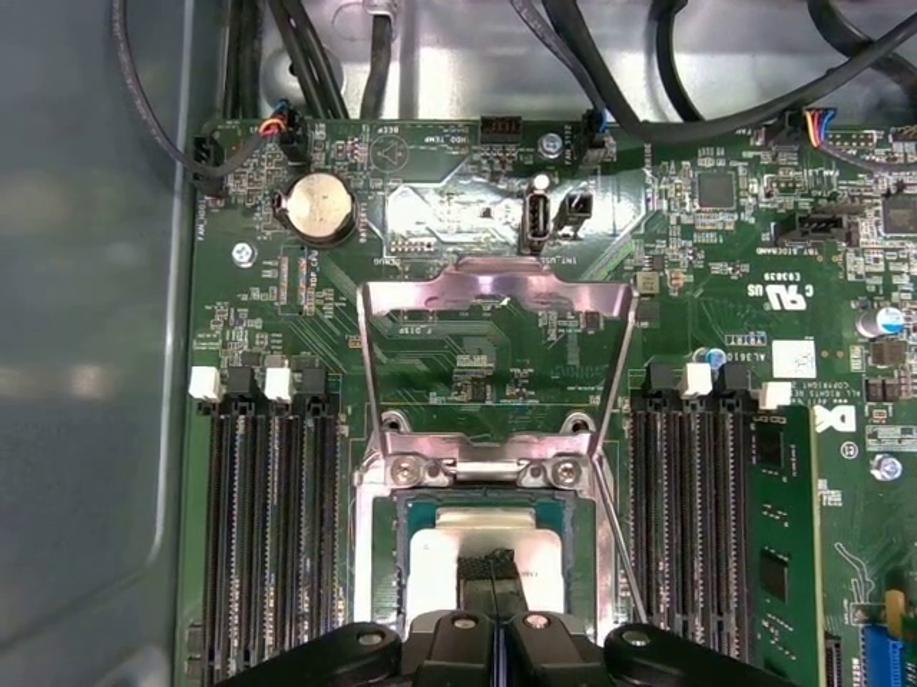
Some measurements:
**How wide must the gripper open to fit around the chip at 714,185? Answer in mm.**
Around 12mm.

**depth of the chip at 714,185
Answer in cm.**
Around 17.7cm.

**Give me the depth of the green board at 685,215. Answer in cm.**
Around 17.6cm.

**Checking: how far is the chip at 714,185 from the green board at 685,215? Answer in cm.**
Around 1.3cm.

